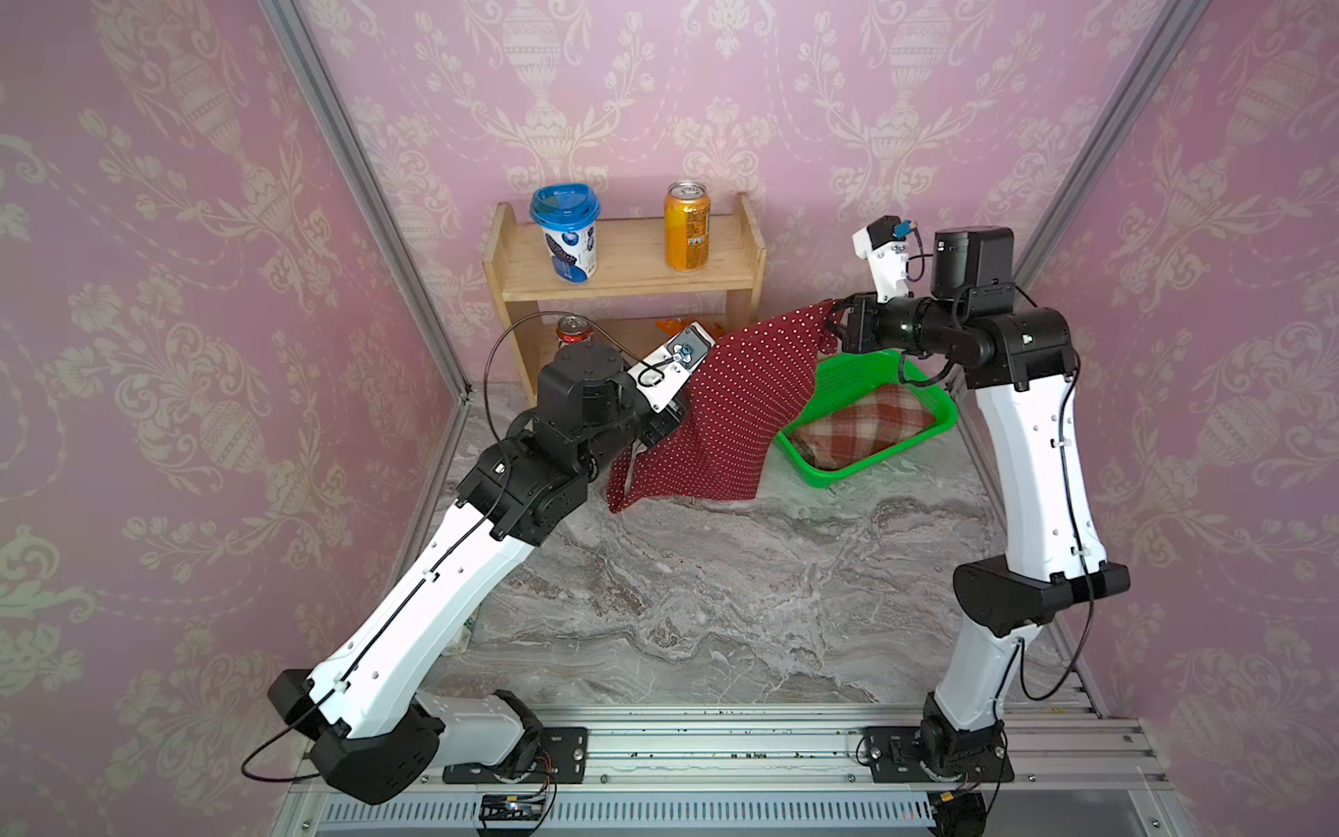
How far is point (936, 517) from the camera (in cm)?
100.5
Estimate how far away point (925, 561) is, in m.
0.953
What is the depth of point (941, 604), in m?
0.902
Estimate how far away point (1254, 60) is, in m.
0.625
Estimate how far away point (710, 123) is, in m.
0.823
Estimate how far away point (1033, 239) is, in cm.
95.6
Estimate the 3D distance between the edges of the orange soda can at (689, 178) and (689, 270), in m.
0.121
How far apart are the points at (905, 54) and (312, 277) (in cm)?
93.3
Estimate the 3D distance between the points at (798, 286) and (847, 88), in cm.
34.4
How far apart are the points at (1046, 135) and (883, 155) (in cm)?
25.0
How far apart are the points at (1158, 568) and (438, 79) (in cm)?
128.1
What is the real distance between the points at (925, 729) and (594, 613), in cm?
52.1
